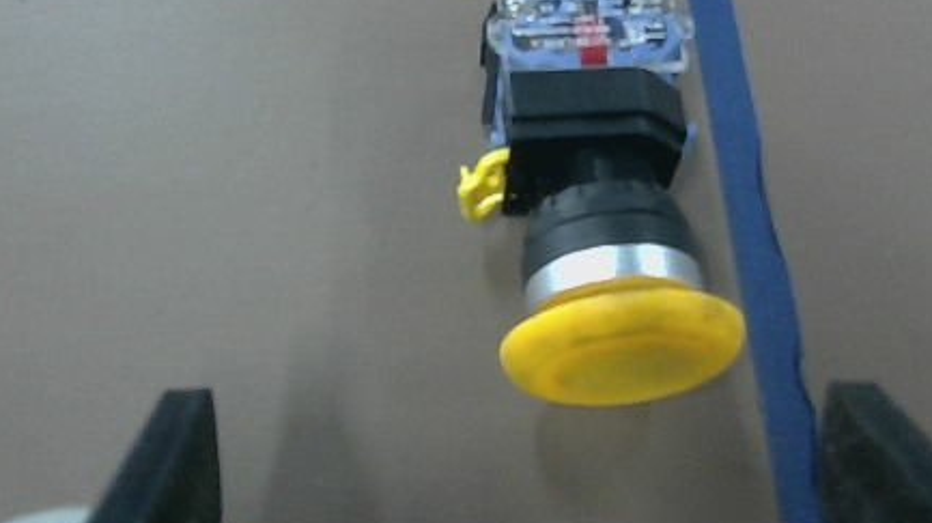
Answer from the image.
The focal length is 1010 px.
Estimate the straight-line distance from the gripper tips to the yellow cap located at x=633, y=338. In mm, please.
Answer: 23 mm.
